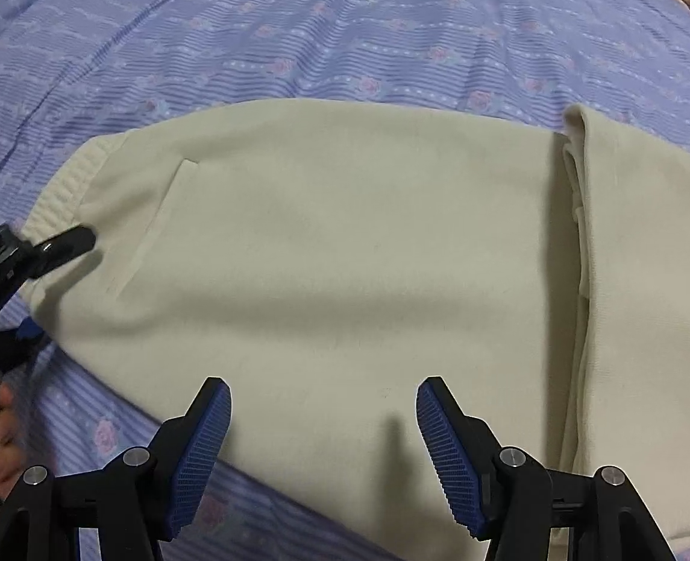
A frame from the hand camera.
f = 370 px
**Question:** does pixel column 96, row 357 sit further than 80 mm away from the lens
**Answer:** yes

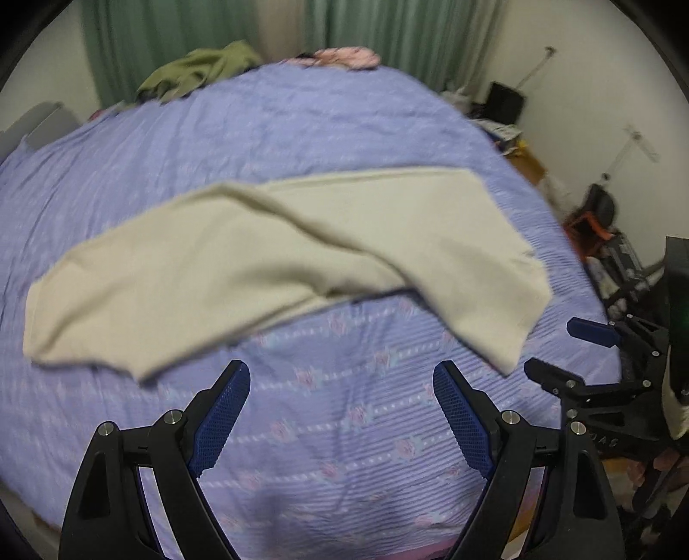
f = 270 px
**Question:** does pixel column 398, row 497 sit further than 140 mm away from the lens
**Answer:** yes

